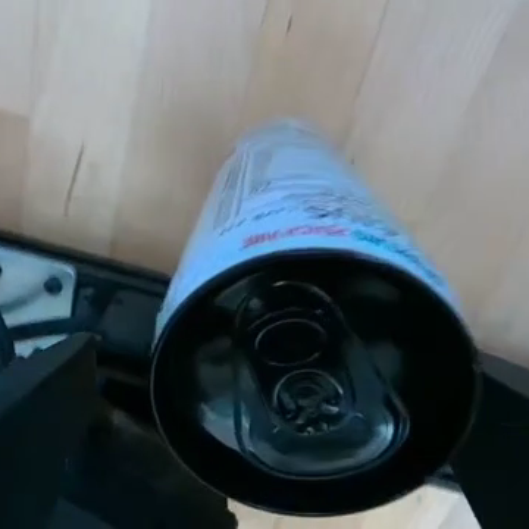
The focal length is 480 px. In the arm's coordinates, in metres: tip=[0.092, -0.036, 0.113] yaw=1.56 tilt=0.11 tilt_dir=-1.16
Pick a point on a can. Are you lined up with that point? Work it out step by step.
Can: pixel (312, 366)
Spot straight below the gripper: (249, 352)
Gap right in the image ~ 0.011 m
Gap up in the image ~ 0.012 m, after correcting for the viewing angle (in raw pixels, the point is below the landing spot)
Image right, in the arm's axes = (cos(yaw), sin(yaw)) = (cos(1.56), sin(1.56)) = (0.011, 1.000)
Image up, in the arm's axes = (-sin(yaw), cos(yaw)) = (-1.000, 0.011)
Move = gap right * image right + gap up * image up = 0.011 * (0.011, 1.000) + 0.012 * (-1.000, 0.011) = (-0.012, 0.011) m
Target = tip + move = (0.092, -0.036) + (-0.012, 0.011) = (0.080, -0.025) m
Distance to move = sqrt((-0.012)**2 + 0.011**2) = 0.016 m
Lined up (within 0.02 m)? 0.016 < 0.02, so yes
